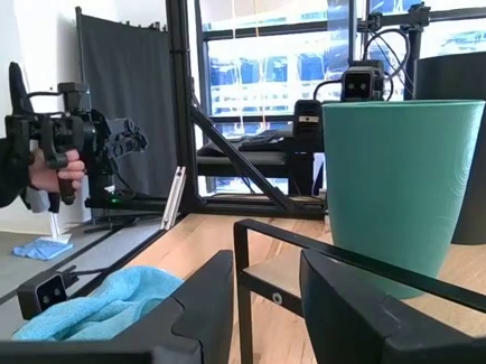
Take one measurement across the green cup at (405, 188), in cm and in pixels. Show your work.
Actual span ≈ 6.6 cm
Opposite edges: (327, 188), (465, 188)
Span in the image = 465 - 327 = 138 px
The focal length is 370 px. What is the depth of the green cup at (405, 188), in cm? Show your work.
Depth = focal length × actual span / span in the image = 370 × 6.6 / 138 = 17.7 cm
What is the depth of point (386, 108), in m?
0.159
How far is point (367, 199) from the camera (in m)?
0.177
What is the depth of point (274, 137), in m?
1.322
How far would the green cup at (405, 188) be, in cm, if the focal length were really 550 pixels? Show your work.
Depth = focal length × actual span / span in the image = 550 × 6.6 / 138 = 26.3 cm
